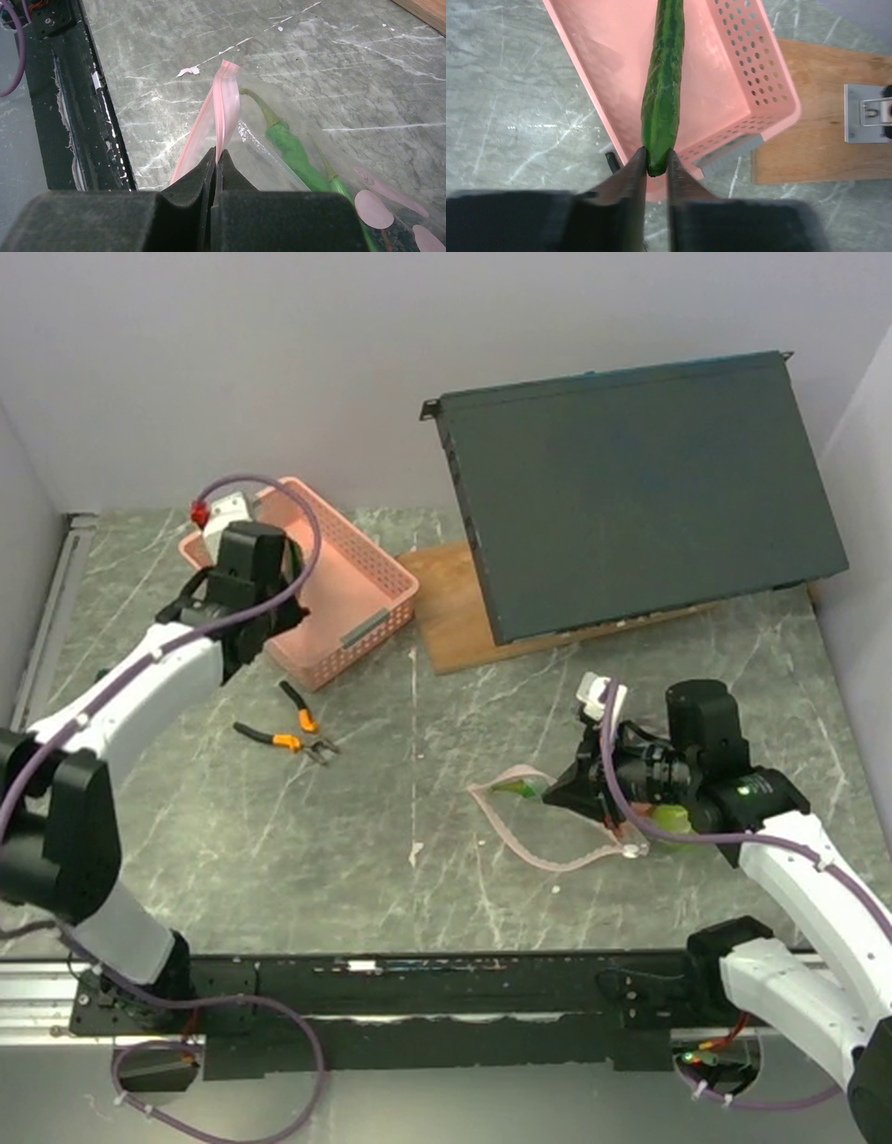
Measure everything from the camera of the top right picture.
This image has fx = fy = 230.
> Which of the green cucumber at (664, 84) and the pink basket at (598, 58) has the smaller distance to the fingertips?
The answer is the green cucumber.
